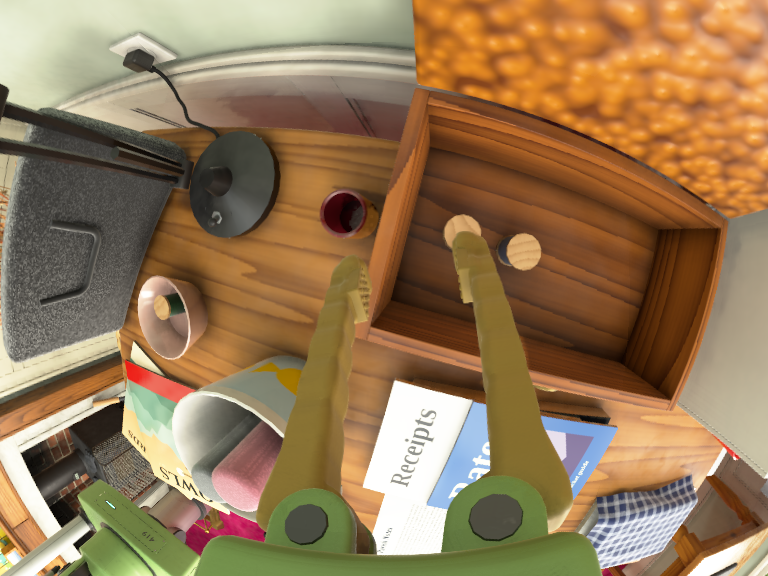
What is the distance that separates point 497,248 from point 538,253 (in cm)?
5.8

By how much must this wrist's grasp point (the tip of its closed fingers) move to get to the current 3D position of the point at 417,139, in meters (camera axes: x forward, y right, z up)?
(0.039, 0.010, 0.097)

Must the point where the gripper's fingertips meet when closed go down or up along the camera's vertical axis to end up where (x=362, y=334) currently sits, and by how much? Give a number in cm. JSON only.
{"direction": "down", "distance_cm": 4.8}

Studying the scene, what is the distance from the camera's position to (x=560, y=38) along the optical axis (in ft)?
0.362

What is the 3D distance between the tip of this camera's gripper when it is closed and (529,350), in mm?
178

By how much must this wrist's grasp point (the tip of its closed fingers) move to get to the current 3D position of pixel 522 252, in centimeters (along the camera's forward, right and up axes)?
(9.3, 11.2, 2.0)

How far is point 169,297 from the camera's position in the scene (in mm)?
356

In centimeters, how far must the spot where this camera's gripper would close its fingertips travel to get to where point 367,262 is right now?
18.8

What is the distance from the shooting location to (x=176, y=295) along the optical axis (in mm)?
371

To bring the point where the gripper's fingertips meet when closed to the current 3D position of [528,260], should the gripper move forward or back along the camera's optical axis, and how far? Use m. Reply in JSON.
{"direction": "forward", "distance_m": 0.093}

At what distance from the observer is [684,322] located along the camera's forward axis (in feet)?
0.693

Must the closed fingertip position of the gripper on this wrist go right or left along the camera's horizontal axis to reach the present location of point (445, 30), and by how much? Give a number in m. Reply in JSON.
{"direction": "right", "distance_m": 0.021}

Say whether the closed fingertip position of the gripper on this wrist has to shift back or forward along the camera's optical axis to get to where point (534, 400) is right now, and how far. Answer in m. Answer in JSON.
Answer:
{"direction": "back", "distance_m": 0.110}

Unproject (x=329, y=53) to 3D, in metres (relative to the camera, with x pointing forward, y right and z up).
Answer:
(0.285, -0.062, 0.269)

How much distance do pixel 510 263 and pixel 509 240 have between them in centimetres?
2.1

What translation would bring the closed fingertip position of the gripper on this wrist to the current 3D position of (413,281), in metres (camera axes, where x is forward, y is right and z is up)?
(0.167, 0.017, -0.005)

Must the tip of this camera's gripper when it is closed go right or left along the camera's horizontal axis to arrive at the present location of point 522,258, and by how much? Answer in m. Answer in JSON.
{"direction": "right", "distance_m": 0.112}

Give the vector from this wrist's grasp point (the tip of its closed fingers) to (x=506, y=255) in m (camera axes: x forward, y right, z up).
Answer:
(0.099, 0.098, 0.017)

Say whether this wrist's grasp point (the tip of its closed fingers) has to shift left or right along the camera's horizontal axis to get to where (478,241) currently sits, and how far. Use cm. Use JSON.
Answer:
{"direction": "right", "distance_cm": 3.3}

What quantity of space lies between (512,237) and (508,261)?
23 mm
